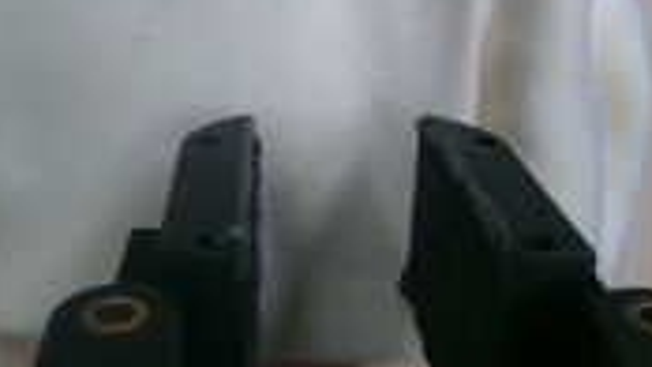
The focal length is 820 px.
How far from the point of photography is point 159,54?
0.386 ft

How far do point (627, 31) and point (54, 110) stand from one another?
8.6 cm

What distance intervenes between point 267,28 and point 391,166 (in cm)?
3.2

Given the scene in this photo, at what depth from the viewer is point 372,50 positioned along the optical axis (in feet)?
0.39

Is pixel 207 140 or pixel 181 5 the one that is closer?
pixel 207 140

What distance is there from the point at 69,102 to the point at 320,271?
45 mm

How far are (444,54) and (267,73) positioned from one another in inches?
1.02

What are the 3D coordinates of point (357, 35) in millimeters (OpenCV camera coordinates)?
(4, -22, 120)

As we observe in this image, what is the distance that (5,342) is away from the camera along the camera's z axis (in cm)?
11.1

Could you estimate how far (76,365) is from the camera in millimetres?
61

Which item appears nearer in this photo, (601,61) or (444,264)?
(444,264)

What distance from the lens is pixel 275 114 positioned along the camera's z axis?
117mm

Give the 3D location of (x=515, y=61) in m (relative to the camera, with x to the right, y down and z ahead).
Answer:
(0.024, -0.016, 0.105)

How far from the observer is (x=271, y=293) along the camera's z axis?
108mm

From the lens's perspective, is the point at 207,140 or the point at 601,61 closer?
the point at 207,140

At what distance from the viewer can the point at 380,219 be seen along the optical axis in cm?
10.1

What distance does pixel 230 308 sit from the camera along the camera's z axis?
7.3 centimetres

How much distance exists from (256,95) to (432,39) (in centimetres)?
2.7

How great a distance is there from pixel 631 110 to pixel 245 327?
76mm

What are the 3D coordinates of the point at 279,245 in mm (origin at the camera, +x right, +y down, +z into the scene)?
(-6, 8, 102)

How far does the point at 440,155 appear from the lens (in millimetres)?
87
